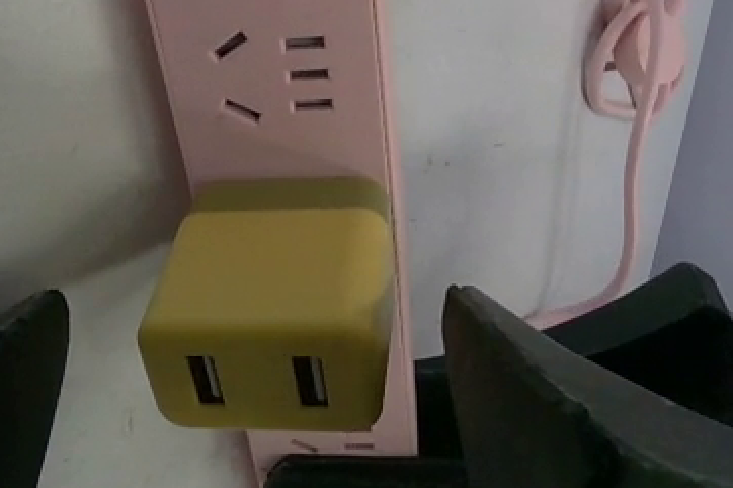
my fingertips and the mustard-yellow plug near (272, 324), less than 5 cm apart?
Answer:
Yes.
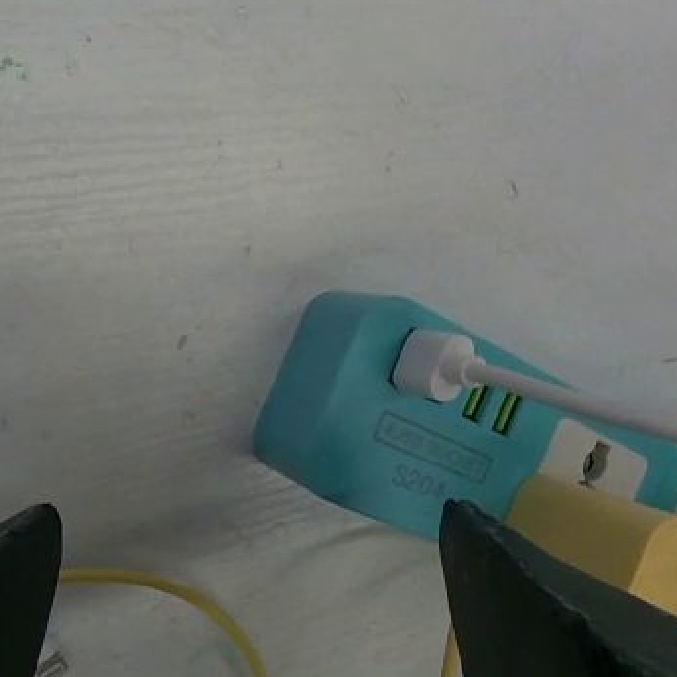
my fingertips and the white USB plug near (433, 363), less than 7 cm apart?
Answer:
Yes.
